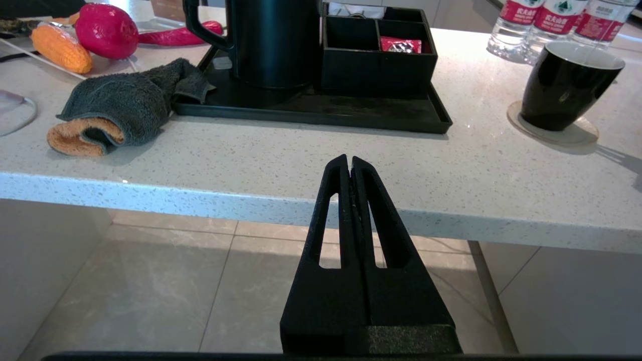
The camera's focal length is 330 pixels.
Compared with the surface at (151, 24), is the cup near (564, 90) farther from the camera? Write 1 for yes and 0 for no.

0

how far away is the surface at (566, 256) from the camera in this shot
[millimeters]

889 mm

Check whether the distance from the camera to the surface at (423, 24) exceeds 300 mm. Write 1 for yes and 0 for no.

1

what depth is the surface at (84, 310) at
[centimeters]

112.3 cm

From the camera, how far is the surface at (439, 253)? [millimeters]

1352 mm

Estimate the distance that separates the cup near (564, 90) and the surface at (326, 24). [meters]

0.332 m

